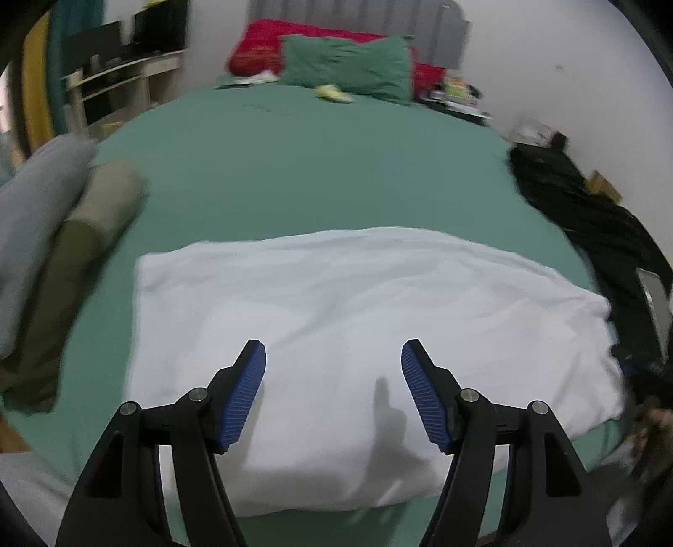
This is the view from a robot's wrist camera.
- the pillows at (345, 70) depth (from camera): 868 mm.
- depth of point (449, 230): 319 mm.
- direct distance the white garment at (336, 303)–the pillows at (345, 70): 1124 mm.
